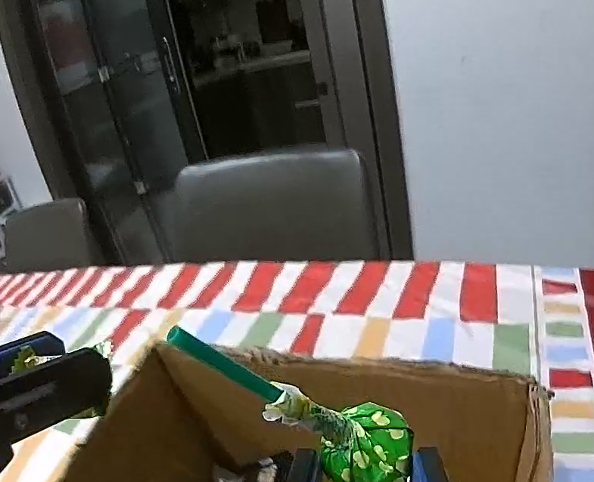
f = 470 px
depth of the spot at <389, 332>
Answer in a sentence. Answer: I'd estimate 47.6 cm.
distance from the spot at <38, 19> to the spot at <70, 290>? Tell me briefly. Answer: 156.0 cm or so.
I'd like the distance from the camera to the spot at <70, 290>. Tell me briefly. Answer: Roughly 76.7 cm from the viewpoint.
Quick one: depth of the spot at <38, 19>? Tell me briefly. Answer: Estimated at 163.5 cm.
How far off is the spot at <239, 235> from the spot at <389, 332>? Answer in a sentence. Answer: It comes to 37.9 cm.
